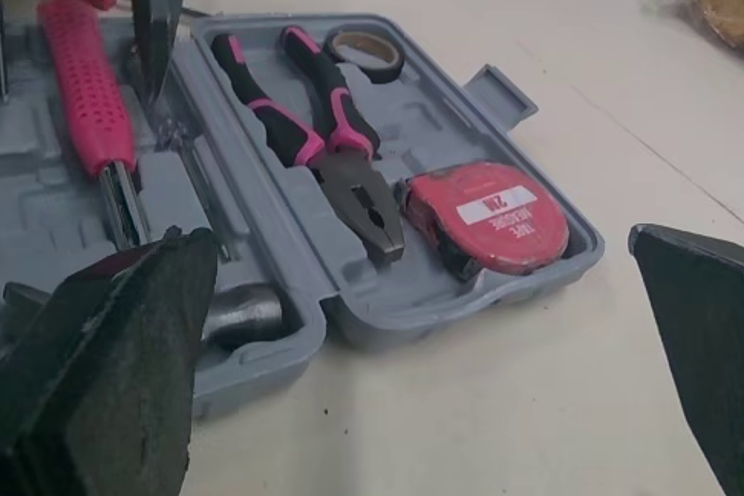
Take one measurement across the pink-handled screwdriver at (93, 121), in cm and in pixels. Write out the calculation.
Actual span ≈ 2.0 cm
Opposite edges: (70, 128), (126, 113)
Span in pixels = √((126 - 70)² + (128 - 113)²) = 58 px
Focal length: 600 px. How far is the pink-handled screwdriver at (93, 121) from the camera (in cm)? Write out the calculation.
Distance = focal length × actual span / span in pixels = 600 × 2.0 / 58 = 20.7 cm
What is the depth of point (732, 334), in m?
0.073
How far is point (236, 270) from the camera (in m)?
0.192
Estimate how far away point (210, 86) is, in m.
0.251
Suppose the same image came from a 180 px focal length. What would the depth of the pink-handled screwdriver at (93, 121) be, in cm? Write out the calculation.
Distance = focal length × actual span / span in pixels = 180 × 2.0 / 58 = 6.2 cm
